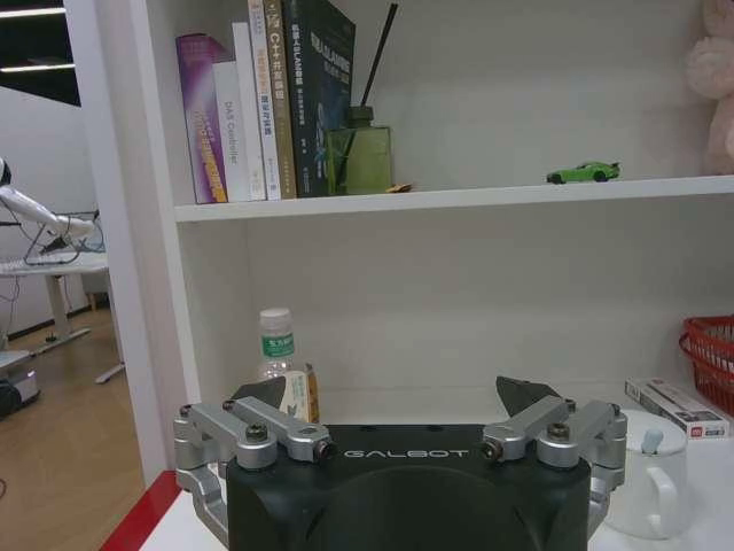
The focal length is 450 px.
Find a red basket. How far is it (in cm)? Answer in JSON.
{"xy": [707, 341], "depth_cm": 66.1}
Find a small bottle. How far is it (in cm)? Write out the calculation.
Position in the image: (276, 320)
Edges: (262, 344), (294, 344)
Apparent size = 294 - 262 = 32 px
Physical size ~ 4.1 cm
Distance from the camera = focal length * physical size / apparent size = 450 * 4.1 / 32 = 57.7 cm
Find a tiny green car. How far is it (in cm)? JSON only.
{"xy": [594, 171], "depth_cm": 53.6}
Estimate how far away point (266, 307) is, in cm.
79.7
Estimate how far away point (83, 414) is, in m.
2.44
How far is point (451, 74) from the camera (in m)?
0.70
